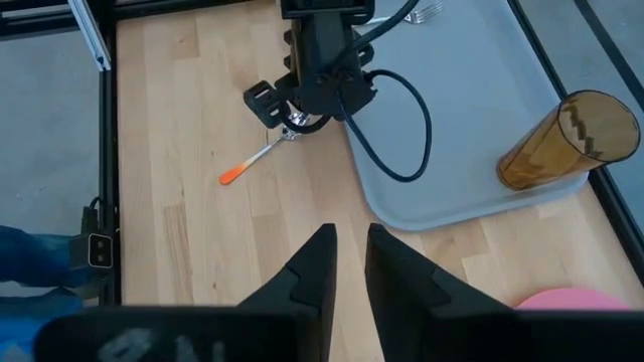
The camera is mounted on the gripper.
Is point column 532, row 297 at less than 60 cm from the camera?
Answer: Yes.
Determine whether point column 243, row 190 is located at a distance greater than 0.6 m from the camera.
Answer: No.
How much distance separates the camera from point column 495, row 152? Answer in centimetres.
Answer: Approx. 52.4 cm.
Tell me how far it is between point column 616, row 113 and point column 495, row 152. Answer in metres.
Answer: Approx. 0.165 m.
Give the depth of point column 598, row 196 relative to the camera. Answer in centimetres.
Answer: Approx. 50.5 cm.
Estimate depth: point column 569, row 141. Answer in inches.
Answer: Approx. 14.3 in.
